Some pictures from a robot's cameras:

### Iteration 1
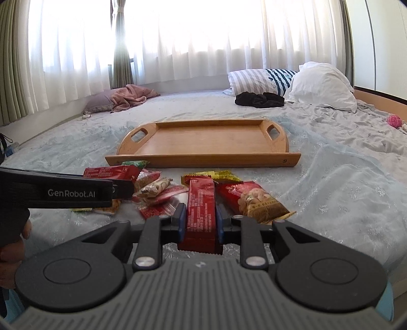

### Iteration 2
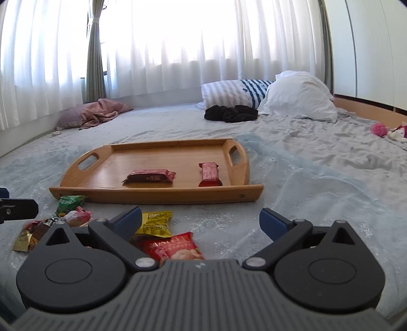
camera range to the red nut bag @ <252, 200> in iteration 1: 18.5 cm
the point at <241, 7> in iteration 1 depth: 131.0 cm
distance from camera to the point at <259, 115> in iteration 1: 68.5 cm
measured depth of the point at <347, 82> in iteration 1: 97.8 cm
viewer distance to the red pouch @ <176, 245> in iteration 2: 15.3 cm
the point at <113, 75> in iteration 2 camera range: 161.0 cm
